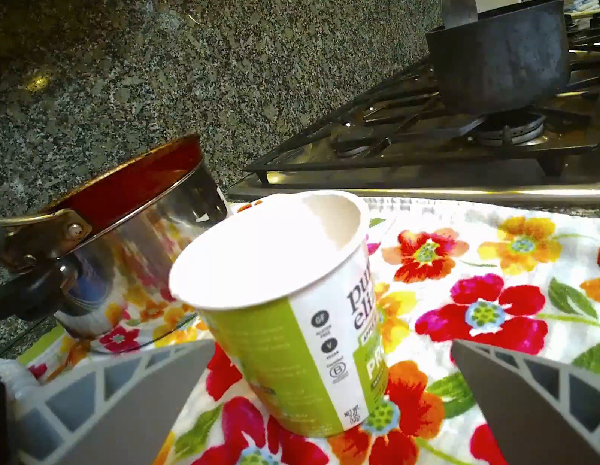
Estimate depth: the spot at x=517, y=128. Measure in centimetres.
about 34.9 cm
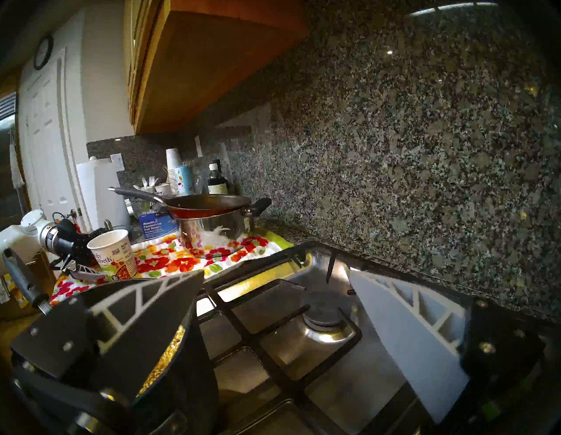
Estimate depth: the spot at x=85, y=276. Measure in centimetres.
about 38.1 cm
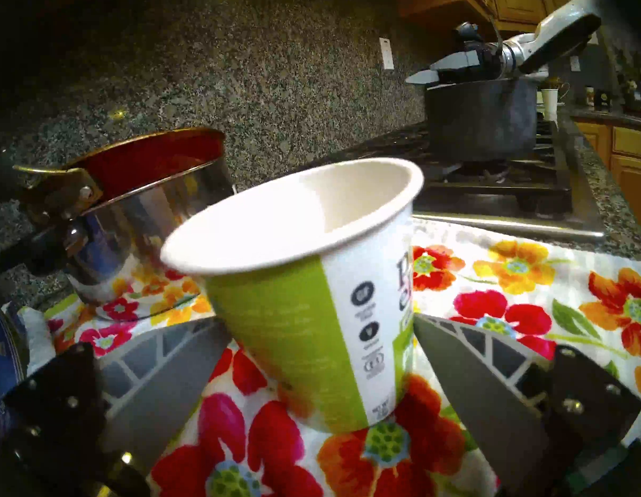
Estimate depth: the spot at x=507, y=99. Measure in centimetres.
about 25.0 cm
